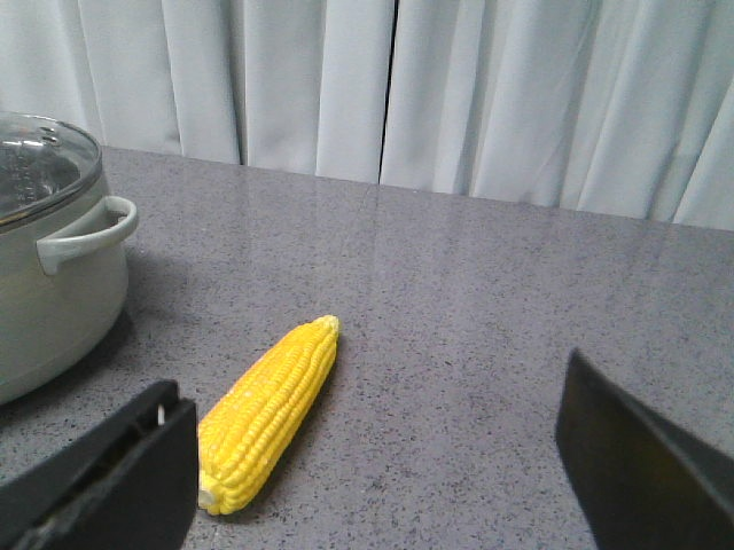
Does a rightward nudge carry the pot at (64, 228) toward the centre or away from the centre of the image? Toward the centre
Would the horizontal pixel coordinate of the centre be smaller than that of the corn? No
